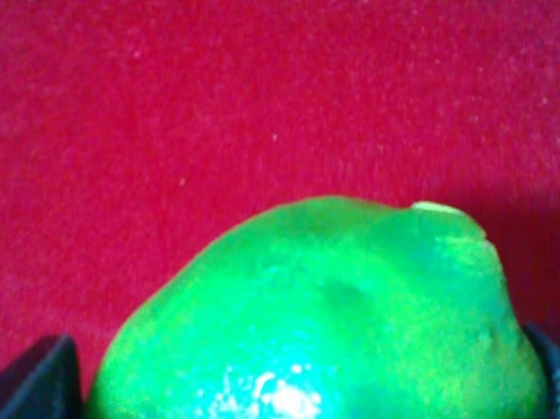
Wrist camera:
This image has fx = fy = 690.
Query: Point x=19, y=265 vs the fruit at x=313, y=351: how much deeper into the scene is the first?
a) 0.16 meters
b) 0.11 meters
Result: b)
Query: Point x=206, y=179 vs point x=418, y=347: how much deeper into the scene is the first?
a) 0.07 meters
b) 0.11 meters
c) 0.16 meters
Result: b)
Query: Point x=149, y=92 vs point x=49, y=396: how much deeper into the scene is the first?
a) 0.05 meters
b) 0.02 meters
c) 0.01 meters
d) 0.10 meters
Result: d)
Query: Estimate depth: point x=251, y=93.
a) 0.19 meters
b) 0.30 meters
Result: a)
